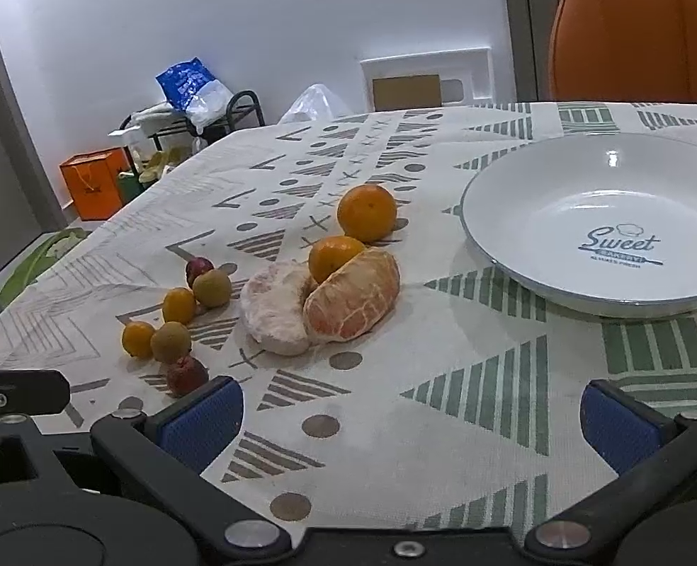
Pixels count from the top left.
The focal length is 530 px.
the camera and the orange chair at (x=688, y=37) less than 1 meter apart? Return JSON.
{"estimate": true}

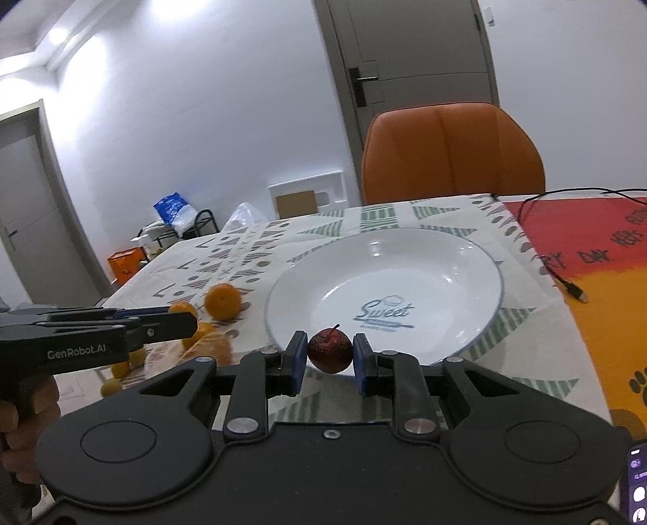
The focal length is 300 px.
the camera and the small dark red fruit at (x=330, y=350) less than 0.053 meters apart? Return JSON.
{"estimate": false}

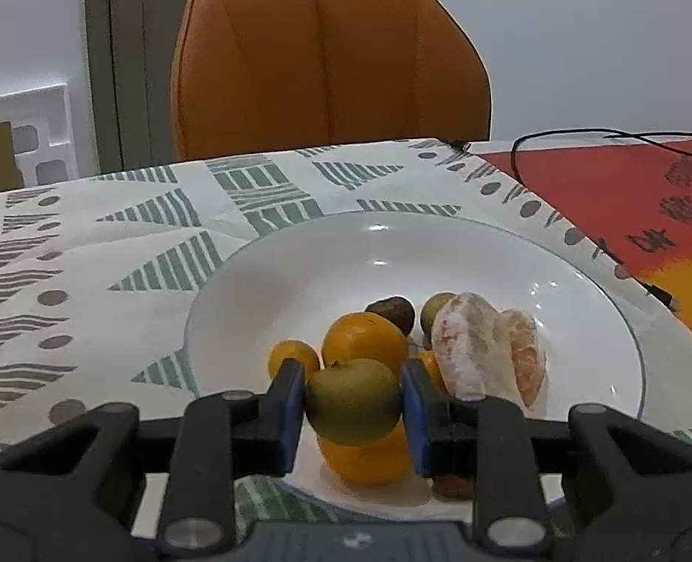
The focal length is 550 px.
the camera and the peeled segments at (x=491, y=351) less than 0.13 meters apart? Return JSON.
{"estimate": false}

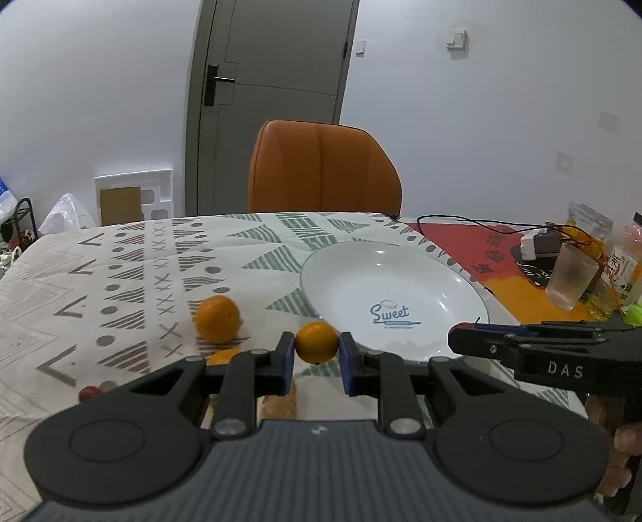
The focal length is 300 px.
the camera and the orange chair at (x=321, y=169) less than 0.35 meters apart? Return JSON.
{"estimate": false}

